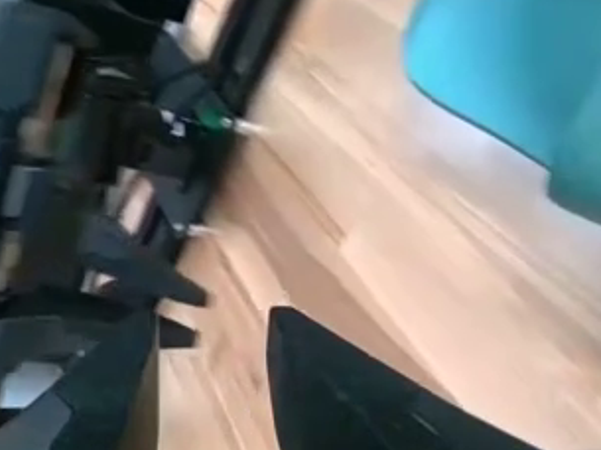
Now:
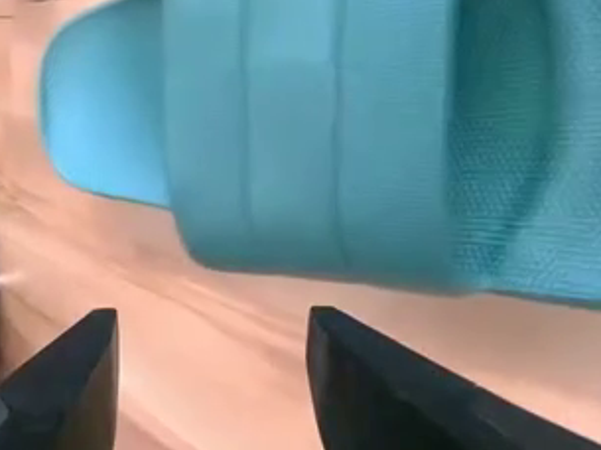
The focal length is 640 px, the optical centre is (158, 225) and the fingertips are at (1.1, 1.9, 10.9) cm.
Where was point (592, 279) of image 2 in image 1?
out of view
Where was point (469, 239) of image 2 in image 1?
out of view
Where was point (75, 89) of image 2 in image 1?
[458, 7]
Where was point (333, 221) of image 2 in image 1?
out of view
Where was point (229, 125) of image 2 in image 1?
out of view
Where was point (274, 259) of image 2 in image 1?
out of view
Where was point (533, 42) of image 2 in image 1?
out of view
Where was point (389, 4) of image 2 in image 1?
out of view
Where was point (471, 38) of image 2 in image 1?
out of view
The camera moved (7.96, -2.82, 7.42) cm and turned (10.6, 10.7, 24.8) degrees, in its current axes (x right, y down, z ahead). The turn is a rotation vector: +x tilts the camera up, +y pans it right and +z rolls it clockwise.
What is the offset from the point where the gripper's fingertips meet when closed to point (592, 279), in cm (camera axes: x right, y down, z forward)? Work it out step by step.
Same point in image 1: out of view, so can't triangulate
Estimated depth: about 13.2 cm
Right of the camera = (x - centre x) * depth / focal length = (592 - 158) * 13.2 / 640 = 9.0 cm
Down from the camera = (y - centre y) * depth / focal length = (279 - 225) * 13.2 / 640 = 1.1 cm
From the fingertips = (right, down, depth) - fingertips = (9.0, 1.1, 13.2) - (1.1, 1.9, 10.9) = (7.9, -0.8, 2.3) cm
Is that point where the fingertips would close? no
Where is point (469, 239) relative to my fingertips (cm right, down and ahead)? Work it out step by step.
Same point in image 1: out of view, so can't triangulate
Estimated depth: about 14.8 cm
Right of the camera = (x - centre x) * depth / focal length = (469 - 158) * 14.8 / 640 = 7.2 cm
Down from the camera = (y - centre y) * depth / focal length = (239 - 225) * 14.8 / 640 = 0.3 cm
From the fingertips = (right, down, depth) - fingertips = (7.2, 0.3, 14.8) - (1.1, 1.9, 10.9) = (6.1, -1.6, 3.9) cm
Is that point where the fingertips would close? no
